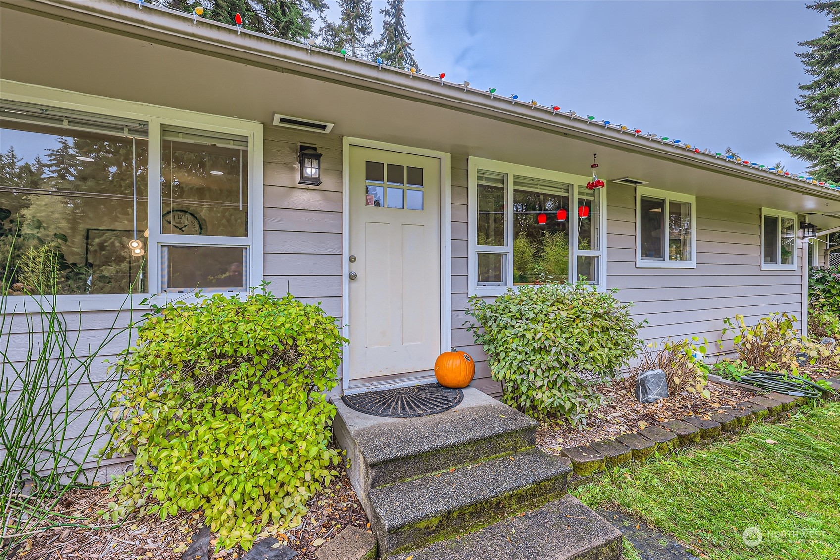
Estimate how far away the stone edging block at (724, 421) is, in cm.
293.8
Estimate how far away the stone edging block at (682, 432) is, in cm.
269.9
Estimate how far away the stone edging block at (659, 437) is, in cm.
260.4
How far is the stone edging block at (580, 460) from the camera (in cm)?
228.9
